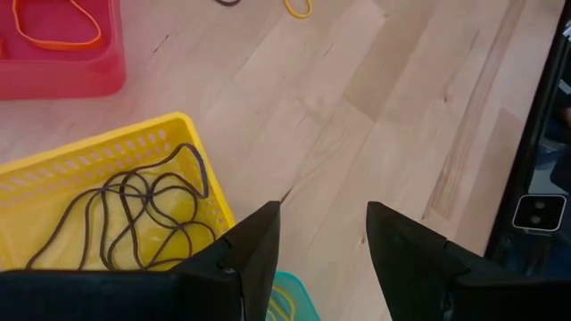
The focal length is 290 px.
In the wrist camera image, pointing straight at the teal basket located at (288, 285) requires the gripper to move down.
The forward offset of the teal basket located at (288, 285) from the gripper's fingertips along the tool axis is six centimetres.
From the end effector fingertips to the yellow basket located at (45, 178) it is eighteen centimetres.
The in-plane displacement between the gripper axis and the red basket located at (42, 74) amounts to sixteen centimetres left and five centimetres up.
The approach depth from the fingertips to the red basket located at (42, 74) is about nine centimetres.
In the left-right direction, the teal basket located at (288, 285) is displaced from the claw by one centimetre left.
